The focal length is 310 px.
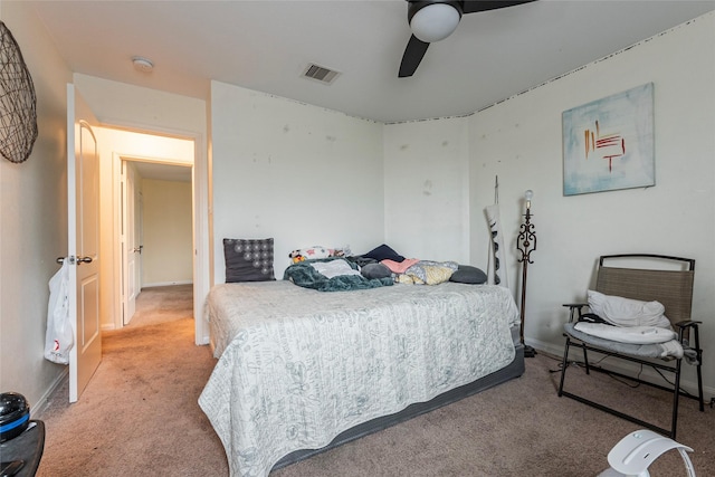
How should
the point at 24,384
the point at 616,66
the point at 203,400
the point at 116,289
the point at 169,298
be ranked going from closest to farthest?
the point at 203,400 → the point at 24,384 → the point at 616,66 → the point at 116,289 → the point at 169,298

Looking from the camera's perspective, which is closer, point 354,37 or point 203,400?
point 203,400

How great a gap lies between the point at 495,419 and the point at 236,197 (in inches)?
105

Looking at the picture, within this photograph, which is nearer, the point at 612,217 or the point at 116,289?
the point at 612,217

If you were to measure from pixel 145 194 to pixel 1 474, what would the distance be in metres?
7.11

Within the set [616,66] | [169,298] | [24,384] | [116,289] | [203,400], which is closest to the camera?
[203,400]

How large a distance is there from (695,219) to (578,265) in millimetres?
792

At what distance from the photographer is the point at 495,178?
3.32 meters

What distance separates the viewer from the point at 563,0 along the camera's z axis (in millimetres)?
1859

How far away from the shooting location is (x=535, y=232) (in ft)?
9.77

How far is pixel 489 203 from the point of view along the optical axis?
3.38 metres

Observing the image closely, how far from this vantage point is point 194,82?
2.79 metres

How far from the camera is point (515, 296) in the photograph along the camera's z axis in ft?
10.4

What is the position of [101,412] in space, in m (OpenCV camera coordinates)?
(-1.55, 1.06, 1.88)

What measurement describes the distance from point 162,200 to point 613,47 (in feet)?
25.1

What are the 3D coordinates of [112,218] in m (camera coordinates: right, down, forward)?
(-2.79, -0.23, 3.53)

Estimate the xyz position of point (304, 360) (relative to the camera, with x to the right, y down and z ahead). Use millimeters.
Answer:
(-247, 566, 1441)

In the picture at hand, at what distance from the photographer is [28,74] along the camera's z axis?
5.90 feet

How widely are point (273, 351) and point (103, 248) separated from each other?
3.30 metres

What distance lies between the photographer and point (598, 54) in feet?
7.89

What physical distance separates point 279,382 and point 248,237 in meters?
1.85

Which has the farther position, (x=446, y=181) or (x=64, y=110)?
(x=446, y=181)

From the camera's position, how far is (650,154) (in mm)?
2217
